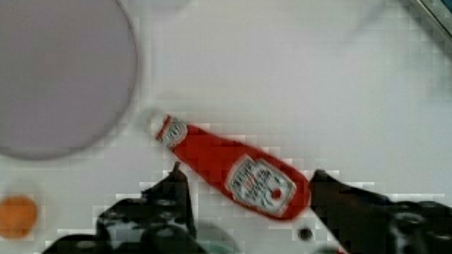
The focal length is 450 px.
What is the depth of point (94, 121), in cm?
55.1
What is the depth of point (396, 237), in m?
0.12
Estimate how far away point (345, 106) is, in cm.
56.6
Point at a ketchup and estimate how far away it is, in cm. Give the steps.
Pixel: (257, 181)
Edges: (151, 124), (305, 206)
Apparent size = sqrt((305 - 151)^2 + (206 - 124)^2) = 174 px
Real size ≈ 19.8 cm
Distance from the camera = focal length * real size / apparent size = 450 * 19.8 / 174 = 51.2 cm
